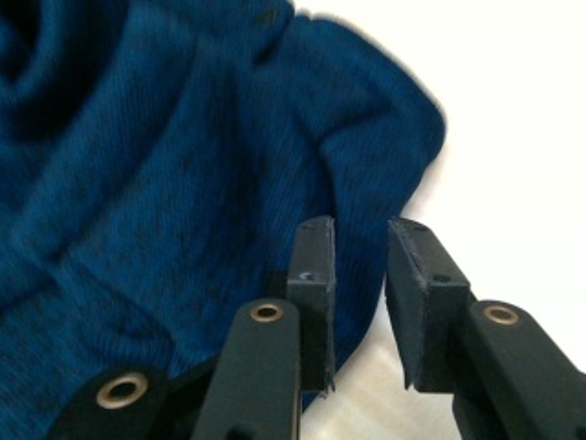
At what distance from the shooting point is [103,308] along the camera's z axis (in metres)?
0.119

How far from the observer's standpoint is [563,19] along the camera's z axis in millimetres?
174

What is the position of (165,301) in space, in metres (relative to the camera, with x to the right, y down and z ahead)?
(-0.035, 0.023, 0.114)

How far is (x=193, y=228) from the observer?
0.395 feet

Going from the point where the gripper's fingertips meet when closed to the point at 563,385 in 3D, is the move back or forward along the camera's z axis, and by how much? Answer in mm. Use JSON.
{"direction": "back", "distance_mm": 62}

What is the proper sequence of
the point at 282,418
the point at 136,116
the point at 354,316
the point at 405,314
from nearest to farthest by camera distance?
1. the point at 282,418
2. the point at 405,314
3. the point at 354,316
4. the point at 136,116

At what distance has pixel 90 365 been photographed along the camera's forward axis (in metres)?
0.112

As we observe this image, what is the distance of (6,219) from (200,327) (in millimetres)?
87

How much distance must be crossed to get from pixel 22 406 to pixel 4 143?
0.101 meters

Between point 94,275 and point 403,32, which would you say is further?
point 403,32

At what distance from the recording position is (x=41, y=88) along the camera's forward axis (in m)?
0.155

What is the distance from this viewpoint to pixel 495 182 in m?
0.147

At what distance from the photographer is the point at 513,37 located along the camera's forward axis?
17.3cm

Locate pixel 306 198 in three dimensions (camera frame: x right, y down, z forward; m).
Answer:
(0.005, -0.007, 0.129)

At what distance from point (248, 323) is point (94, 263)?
0.077 meters

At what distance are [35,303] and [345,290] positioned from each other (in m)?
0.096

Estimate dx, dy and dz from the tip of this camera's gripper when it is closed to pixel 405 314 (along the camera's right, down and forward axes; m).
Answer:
(0.007, 0.013, -0.031)

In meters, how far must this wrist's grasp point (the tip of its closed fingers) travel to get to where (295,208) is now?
0.025

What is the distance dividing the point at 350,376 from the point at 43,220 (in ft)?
0.359

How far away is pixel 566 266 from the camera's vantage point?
132 mm

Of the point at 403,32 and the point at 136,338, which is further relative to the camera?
the point at 403,32

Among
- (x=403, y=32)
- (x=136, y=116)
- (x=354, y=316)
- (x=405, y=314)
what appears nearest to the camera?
(x=405, y=314)

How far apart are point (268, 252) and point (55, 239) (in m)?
0.066

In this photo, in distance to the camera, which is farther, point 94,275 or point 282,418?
point 94,275

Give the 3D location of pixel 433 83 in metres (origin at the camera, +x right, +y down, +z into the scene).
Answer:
(0.060, -0.059, 0.167)

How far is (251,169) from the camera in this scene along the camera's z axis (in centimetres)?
13.7

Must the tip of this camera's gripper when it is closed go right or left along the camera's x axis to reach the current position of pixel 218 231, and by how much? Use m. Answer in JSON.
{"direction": "left", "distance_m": 0.039}
